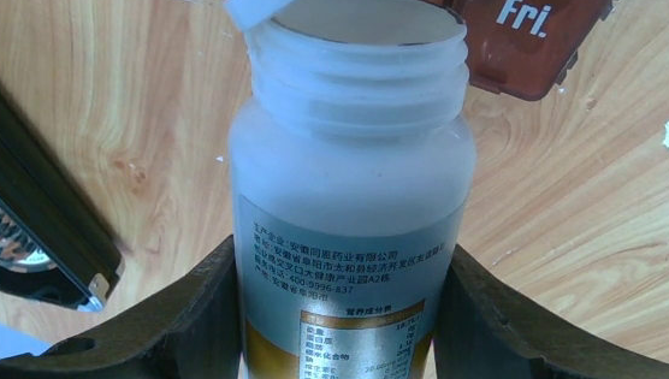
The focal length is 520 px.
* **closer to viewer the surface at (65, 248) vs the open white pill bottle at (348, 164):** open white pill bottle at (348, 164)
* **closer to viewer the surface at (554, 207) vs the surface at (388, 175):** surface at (388, 175)
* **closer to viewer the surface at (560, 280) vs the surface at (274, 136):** surface at (274, 136)
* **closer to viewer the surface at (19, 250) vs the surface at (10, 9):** surface at (10, 9)
